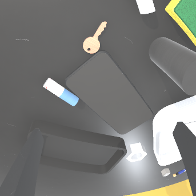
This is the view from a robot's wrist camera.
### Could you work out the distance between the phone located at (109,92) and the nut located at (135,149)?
The direct distance between the phone located at (109,92) and the nut located at (135,149) works out to 0.142 metres.

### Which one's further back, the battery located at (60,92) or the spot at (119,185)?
Checking the battery located at (60,92) against the spot at (119,185), the farther from the camera turns out to be the spot at (119,185).

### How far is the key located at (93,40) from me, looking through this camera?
From where the picture was taken, the key located at (93,40) is about 0.160 metres away.

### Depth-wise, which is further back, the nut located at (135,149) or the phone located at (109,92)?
As for the nut located at (135,149) and the phone located at (109,92), the farther away is the nut.

